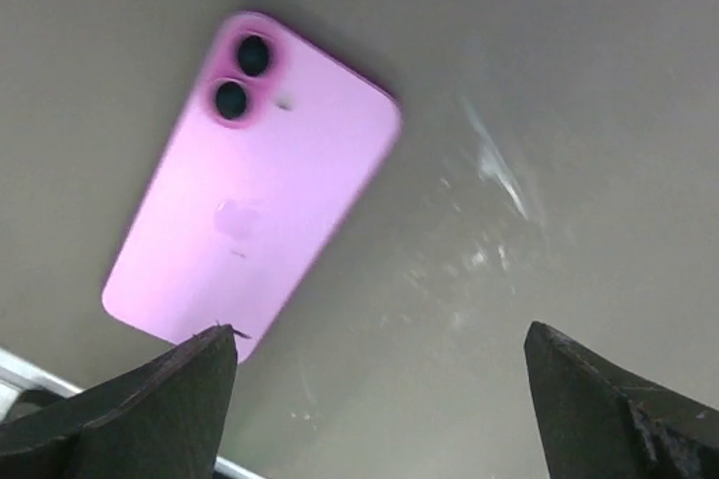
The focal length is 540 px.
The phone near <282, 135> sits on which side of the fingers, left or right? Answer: left
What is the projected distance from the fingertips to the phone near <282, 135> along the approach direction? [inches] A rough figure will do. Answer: ~3 in
